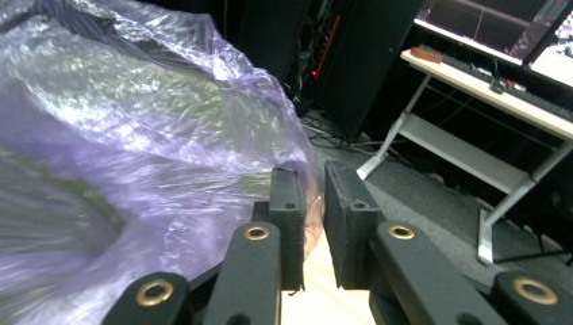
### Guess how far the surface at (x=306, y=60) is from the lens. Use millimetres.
Roughly 1902 mm from the viewpoint.

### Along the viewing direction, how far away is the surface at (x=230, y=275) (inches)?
The depth is 2.1 in.

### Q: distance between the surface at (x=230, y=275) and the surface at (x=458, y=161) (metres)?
About 1.971 m apart.

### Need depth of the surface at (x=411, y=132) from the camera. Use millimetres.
It's 1802 mm away.

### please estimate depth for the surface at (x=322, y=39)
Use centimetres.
193.2 cm from the camera.

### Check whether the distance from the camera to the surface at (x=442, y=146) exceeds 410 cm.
nope

